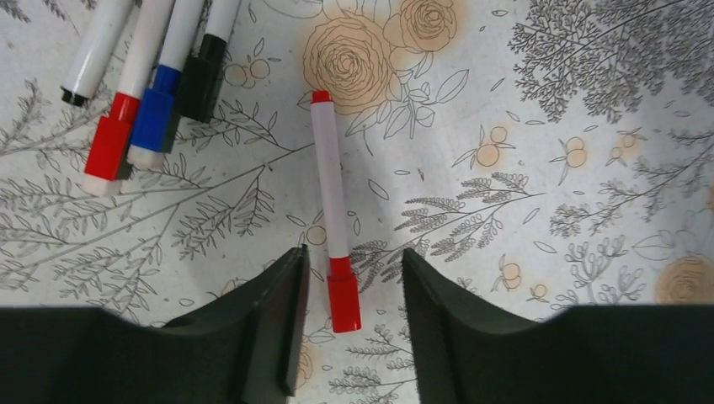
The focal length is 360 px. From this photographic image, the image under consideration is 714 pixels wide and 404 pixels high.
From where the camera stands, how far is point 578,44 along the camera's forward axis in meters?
0.173

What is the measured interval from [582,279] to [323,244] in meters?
0.137

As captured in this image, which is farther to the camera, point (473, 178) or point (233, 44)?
point (473, 178)

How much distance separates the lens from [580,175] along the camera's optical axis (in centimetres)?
18.1

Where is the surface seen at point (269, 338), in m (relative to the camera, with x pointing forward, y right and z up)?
(0.088, -0.022, -0.032)

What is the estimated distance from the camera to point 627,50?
0.177m

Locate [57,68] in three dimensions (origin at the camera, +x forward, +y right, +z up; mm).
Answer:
(142, -119, 54)

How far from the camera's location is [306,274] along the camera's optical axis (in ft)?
0.476

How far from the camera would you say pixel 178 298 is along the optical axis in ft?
0.523

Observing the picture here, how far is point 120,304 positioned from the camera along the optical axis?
15.6 cm

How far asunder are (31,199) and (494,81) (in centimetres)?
20.6

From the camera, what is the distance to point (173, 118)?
143 mm

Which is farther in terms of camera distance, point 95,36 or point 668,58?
point 668,58

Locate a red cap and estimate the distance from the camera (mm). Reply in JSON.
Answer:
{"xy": [343, 301], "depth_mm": 160}

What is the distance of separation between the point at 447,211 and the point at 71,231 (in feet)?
0.540

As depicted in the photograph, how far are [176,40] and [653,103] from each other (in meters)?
0.226

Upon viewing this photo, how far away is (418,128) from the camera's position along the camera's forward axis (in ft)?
0.546

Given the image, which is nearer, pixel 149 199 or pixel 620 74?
pixel 149 199
